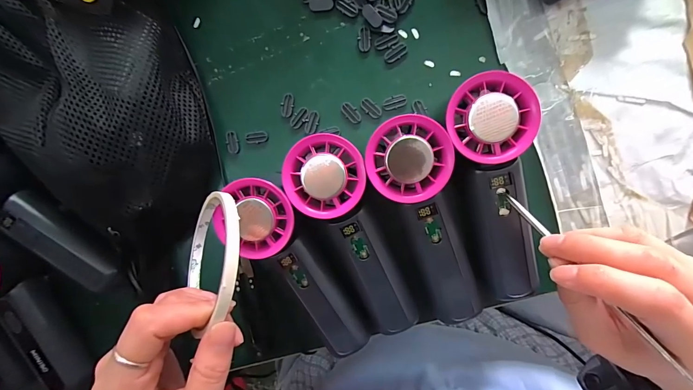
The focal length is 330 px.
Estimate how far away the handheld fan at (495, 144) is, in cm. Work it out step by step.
Edges: (495, 70), (495, 297)
True size ≈ 16.1 cm
Size in pixels = 297 − 70 = 227 px
Depth = focal length × true size / size in pixels = 330 × 16.1 / 227 = 23.4 cm
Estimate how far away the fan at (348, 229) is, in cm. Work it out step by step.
Edges: (310, 134), (381, 333)
True size ≈ 15.9 cm
Size in pixels = √((381 − 310)² + (333 − 134)²) = 211 px
Depth = focal length × true size / size in pixels = 330 × 15.9 / 211 = 24.9 cm
